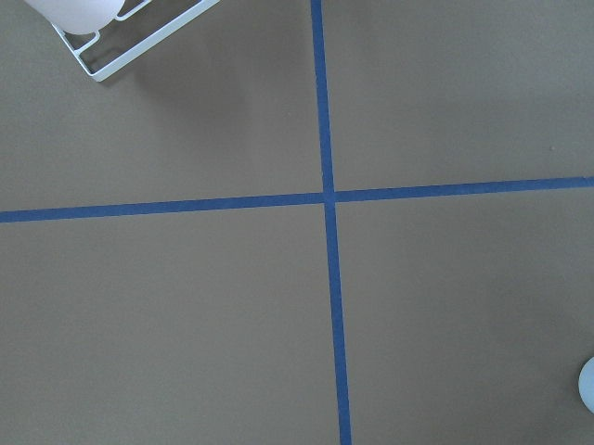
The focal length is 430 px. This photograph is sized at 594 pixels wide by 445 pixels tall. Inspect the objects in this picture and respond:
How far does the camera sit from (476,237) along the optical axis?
1.275ft

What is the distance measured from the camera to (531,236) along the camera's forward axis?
38.9 centimetres

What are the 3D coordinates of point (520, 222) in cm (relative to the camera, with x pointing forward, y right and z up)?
(39.0, 20.1, 0.2)

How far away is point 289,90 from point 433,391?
0.985ft

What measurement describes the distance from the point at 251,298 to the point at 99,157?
18.9 cm

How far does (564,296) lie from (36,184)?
486mm

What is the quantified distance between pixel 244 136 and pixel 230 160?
0.026m

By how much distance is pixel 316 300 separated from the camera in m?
0.385

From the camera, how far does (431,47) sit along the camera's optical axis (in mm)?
400

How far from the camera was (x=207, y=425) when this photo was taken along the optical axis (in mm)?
378

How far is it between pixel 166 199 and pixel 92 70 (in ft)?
0.454

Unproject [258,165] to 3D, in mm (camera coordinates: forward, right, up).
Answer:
(393, -36, 54)

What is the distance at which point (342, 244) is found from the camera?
388 mm

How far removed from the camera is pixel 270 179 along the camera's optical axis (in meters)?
0.392

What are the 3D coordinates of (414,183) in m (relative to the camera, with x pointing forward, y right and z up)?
(0.392, 0.106, 0.038)

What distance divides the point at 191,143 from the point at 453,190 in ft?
0.793

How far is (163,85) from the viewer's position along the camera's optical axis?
0.397 metres

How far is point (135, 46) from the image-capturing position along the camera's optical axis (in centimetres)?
38.8
